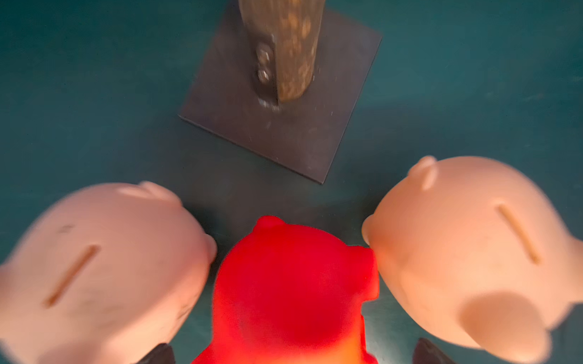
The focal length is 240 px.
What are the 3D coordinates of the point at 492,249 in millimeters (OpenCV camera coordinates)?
(98, 31, 115)

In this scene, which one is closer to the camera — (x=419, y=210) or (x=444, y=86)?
(x=419, y=210)

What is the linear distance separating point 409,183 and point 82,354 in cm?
19.4

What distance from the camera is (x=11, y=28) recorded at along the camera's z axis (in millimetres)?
224

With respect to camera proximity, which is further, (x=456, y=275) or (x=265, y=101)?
(x=265, y=101)

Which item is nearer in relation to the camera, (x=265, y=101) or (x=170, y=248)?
(x=170, y=248)

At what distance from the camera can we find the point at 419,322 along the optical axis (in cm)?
14.2

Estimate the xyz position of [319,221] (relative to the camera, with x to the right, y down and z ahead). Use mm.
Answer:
(25, 34, 213)

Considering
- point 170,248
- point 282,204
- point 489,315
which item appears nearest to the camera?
point 489,315

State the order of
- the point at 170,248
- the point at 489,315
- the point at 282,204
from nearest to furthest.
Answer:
the point at 489,315 → the point at 170,248 → the point at 282,204

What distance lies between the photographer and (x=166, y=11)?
0.756ft

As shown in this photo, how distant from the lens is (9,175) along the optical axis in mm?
209

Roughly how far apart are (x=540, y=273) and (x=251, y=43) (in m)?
0.197

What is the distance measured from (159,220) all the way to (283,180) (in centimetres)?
10.5

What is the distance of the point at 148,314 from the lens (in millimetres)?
123

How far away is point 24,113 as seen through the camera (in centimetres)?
21.6

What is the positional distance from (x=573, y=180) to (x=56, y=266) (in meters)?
0.396

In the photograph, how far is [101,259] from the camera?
11.8 centimetres

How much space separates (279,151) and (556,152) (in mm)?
260

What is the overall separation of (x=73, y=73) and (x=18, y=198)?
11.4 centimetres

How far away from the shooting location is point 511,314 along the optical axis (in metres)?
0.108

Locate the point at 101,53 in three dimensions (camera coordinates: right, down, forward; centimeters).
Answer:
(-17.2, -10.9, 22.4)

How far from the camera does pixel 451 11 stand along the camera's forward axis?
23.9 cm
